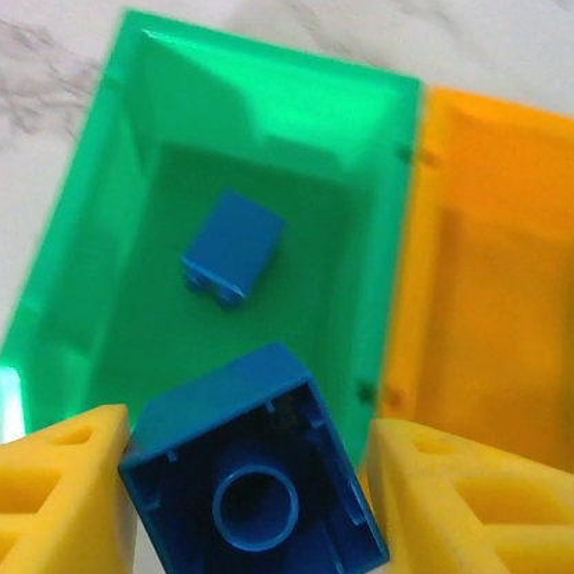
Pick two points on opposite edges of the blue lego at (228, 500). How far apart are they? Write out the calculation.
Real size ~ 3.2 cm
Opposite edges: (151, 537), (341, 448)
Size in pixels = sqrt((341 - 151)**2 + (537 - 448)**2) = 210 px
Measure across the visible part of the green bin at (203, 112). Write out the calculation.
Real size ~ 11.8 cm
Opposite edges: (52, 222), (392, 281)
Size in pixels = sqrt((392 - 52)**2 + (281 - 222)**2) = 345 px
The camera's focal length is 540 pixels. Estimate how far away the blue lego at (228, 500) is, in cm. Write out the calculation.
Depth = focal length * real size / size in pixels = 540 * 3.2 / 210 = 8.2 cm
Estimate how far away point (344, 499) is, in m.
0.088
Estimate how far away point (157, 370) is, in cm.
24.7
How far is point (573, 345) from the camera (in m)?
0.260
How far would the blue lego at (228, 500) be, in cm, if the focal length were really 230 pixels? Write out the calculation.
Depth = focal length * real size / size in pixels = 230 * 3.2 / 210 = 3.5 cm
